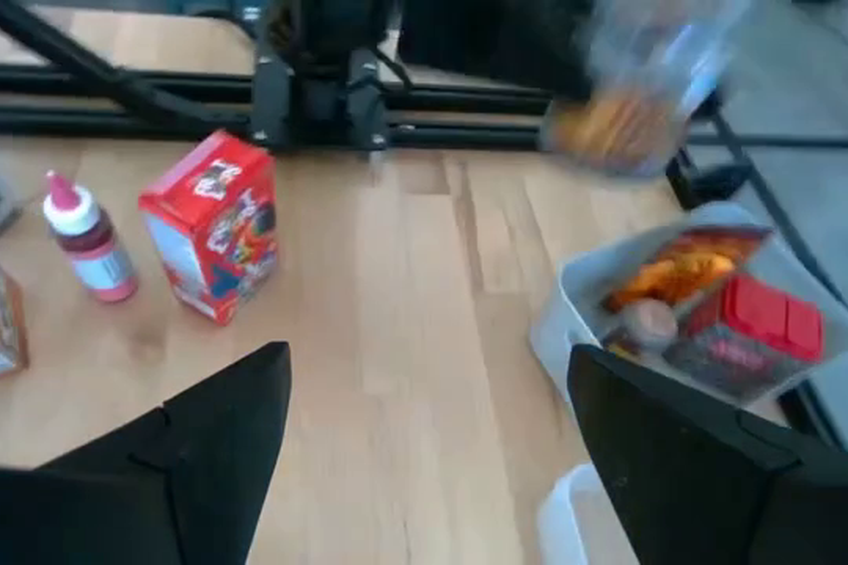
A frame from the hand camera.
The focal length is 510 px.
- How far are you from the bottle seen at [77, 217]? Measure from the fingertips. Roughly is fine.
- approximately 29 centimeters
